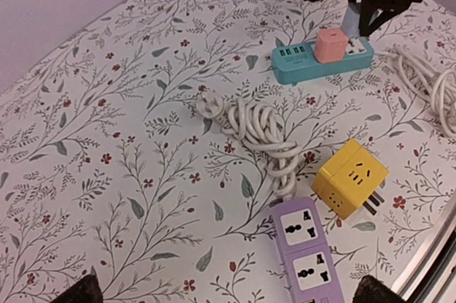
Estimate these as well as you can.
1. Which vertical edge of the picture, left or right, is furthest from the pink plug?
left
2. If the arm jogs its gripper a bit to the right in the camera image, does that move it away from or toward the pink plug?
toward
